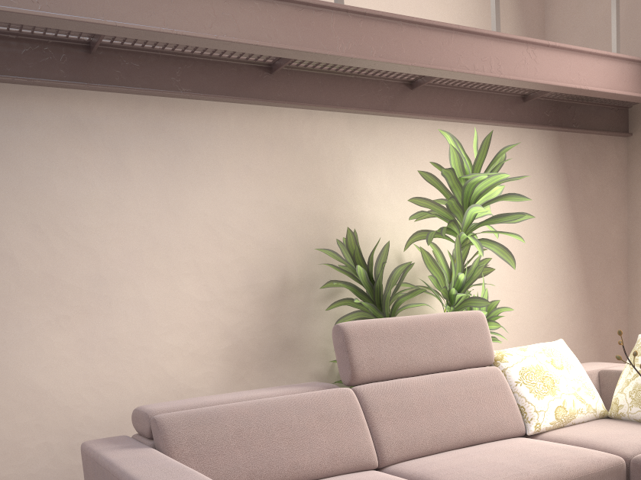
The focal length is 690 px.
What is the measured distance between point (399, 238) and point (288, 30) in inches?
56.5

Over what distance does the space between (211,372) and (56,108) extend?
134 centimetres

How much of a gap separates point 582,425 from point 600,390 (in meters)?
0.48

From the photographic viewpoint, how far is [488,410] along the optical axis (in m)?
2.87

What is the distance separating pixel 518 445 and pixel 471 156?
7.03ft

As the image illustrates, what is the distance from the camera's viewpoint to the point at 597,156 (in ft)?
16.2

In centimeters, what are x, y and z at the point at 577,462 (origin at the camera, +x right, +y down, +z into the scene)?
(94, 80, 240)

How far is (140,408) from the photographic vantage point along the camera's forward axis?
8.19ft

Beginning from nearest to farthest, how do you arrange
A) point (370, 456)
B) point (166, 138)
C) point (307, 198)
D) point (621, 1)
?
point (370, 456) → point (166, 138) → point (307, 198) → point (621, 1)

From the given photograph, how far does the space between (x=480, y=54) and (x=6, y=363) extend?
2.58 m

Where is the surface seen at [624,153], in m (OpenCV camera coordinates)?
(2.14, -0.60, 5.09)

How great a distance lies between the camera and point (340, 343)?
2786 millimetres

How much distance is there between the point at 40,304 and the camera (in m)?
3.10

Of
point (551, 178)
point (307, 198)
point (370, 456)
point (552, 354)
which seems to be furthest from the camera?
point (551, 178)

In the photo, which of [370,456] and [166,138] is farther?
[166,138]

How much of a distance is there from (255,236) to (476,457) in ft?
5.45

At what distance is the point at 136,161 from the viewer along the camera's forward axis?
11.1ft

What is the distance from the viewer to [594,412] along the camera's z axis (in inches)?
122

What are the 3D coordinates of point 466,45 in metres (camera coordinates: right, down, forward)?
(0.68, -0.88, 3.49)

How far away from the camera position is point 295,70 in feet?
12.6

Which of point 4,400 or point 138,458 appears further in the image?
point 4,400

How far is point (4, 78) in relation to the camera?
10.3 feet

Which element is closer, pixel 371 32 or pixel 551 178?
pixel 371 32
